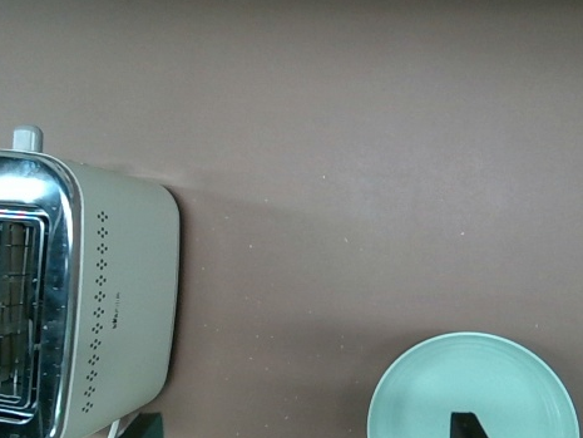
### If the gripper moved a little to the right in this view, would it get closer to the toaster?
No.

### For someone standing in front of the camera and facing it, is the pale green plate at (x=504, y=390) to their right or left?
Left.

